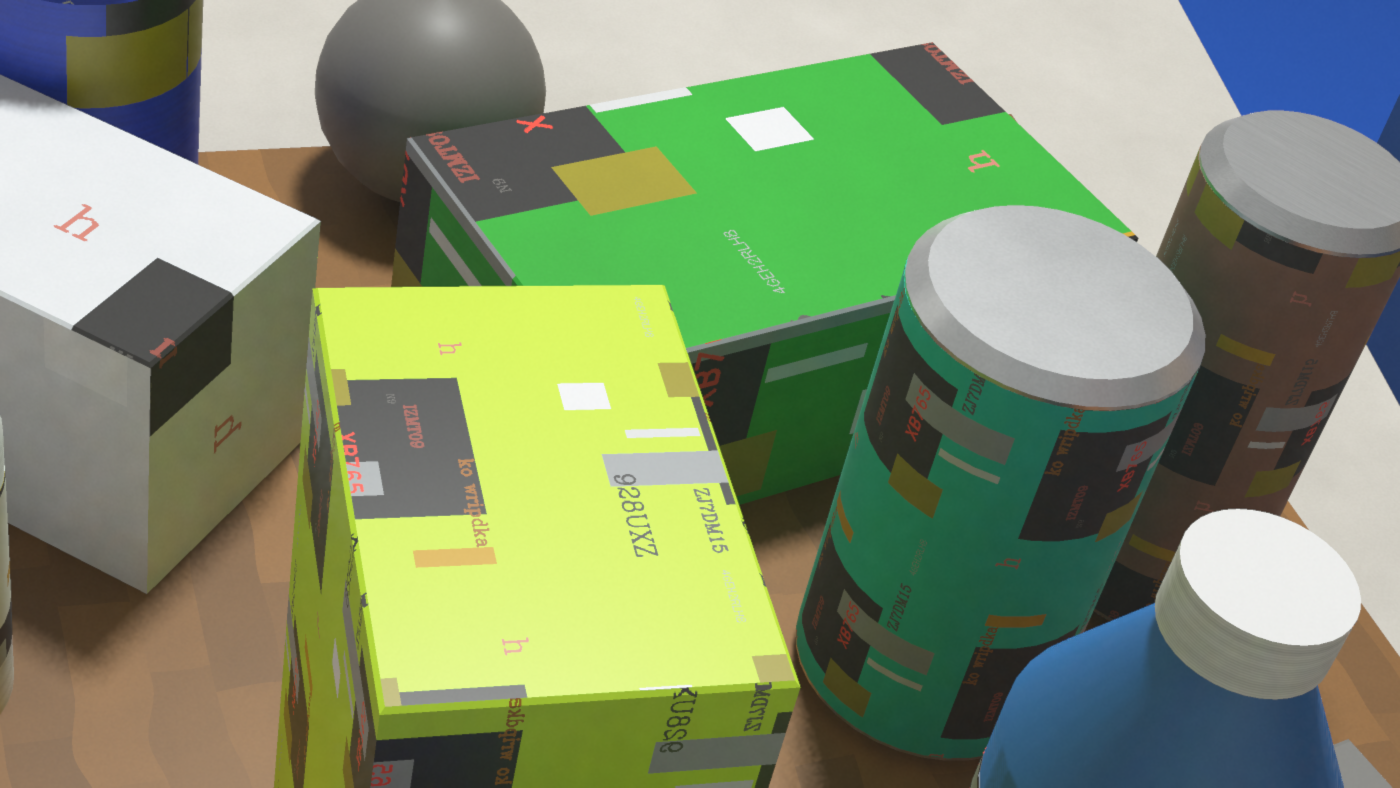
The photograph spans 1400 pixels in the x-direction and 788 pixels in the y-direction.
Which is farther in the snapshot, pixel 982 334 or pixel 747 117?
pixel 747 117

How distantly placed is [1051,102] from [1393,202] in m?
0.274

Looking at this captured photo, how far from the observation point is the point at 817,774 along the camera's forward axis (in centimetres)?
50.6

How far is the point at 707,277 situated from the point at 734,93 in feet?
0.279

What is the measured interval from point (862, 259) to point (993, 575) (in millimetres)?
114

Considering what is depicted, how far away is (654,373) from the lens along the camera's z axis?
0.372m

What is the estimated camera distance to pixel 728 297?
532mm

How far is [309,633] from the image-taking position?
15.37 inches

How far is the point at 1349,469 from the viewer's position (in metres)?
0.629

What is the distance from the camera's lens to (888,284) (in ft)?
1.798

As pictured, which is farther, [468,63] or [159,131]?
[468,63]

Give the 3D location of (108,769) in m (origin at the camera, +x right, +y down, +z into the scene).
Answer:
(-0.129, 0.082, 0.472)

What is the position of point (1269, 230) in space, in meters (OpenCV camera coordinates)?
(0.126, -0.036, 0.476)

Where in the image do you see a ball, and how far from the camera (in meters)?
(420, 79), 0.595 meters

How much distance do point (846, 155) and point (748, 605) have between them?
0.899 ft

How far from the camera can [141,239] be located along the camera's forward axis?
19.44 inches

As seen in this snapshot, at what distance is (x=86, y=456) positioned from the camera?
491mm

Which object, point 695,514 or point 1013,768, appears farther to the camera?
point 1013,768
